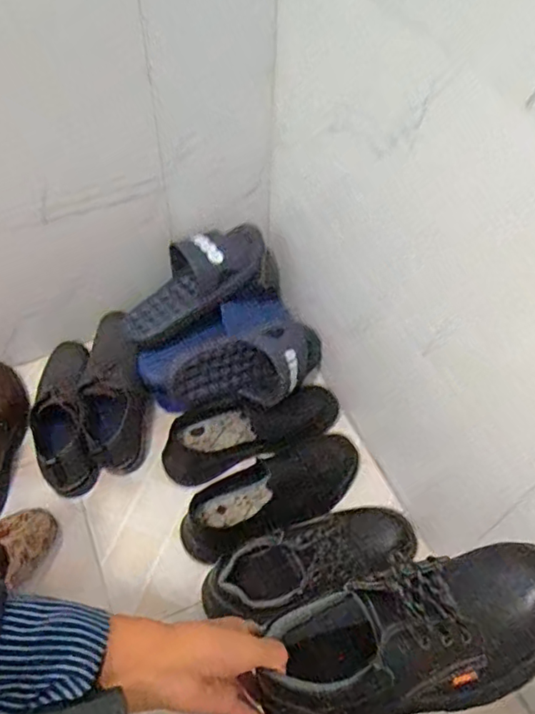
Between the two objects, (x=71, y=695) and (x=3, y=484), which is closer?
(x=71, y=695)

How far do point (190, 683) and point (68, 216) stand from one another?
63.4cm

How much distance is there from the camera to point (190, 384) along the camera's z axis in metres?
0.813

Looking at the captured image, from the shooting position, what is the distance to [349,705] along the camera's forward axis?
0.469 m

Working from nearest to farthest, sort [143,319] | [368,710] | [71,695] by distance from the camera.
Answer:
[71,695] < [368,710] < [143,319]

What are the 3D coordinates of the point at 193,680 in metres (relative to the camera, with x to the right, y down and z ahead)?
(-0.055, 0.240, 0.414)

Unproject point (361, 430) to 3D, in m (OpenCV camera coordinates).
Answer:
(0.147, 0.115, 0.894)

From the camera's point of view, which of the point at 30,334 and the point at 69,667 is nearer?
the point at 69,667

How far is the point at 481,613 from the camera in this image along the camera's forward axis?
0.474 meters

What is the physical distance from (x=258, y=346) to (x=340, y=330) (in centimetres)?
15.4

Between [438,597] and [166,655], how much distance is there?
0.227 meters

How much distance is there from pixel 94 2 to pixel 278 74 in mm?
250

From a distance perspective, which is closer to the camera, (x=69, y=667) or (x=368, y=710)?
(x=69, y=667)

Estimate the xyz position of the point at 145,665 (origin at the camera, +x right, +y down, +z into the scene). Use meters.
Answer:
(-0.087, 0.218, 0.394)

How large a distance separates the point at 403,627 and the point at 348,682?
0.063 m

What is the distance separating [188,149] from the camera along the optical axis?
0.810 meters

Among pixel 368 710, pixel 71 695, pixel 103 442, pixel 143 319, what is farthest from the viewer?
pixel 143 319

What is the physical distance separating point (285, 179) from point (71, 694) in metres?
0.672

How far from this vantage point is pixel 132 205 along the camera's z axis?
0.832 metres

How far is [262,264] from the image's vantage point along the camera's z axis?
0.900 meters

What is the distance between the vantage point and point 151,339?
85.2 cm

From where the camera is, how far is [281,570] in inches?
26.78

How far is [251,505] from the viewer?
79.8cm
